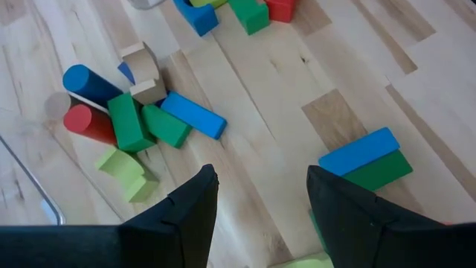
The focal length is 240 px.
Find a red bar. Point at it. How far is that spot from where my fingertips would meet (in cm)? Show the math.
Where the fingertips would meet: pixel (262, 178), depth ≈ 11.0 cm
Red bar: pixel (86, 121), depth ≈ 23.6 cm
Ahead = object depth − fingertip depth = 23.6 − 11.0 = 12.6 cm
Right of the fingertips ≈ -16.2 cm
Down from the fingertips ≈ -3.4 cm
Distance = √(ahead² + right² + down²) = √(12.6² + (-16.2)² + (-3.4)²) = 20.8 cm
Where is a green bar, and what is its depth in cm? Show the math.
Location: (374, 175)
Edge pixels: (372, 162), (384, 185)
Span in the image = √((384 − 372)² + (185 − 162)²) = 26 px
Real span ≈ 2.4 cm
Distance from the camera = focal length × real span / span in the image = 240 × 2.4 / 26 = 22.2 cm
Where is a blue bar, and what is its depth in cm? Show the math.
Location: (83, 82)
Edge pixels: (84, 96), (98, 75)
Span in the image = √((98 − 84)² + (96 − 75)²) = 25 px
Real span ≈ 2.8 cm
Distance from the camera = focal length × real span / span in the image = 240 × 2.8 / 25 = 26.9 cm
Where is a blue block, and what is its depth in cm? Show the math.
Location: (377, 144)
Edge pixels: (353, 142), (363, 164)
Span in the image = √((363 − 353)² + (164 − 142)²) = 24 px
Real span ≈ 2.4 cm
Distance from the camera = focal length × real span / span in the image = 240 × 2.4 / 24 = 24.0 cm
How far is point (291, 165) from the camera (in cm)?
25.9
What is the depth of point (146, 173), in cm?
26.1
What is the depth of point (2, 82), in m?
0.336
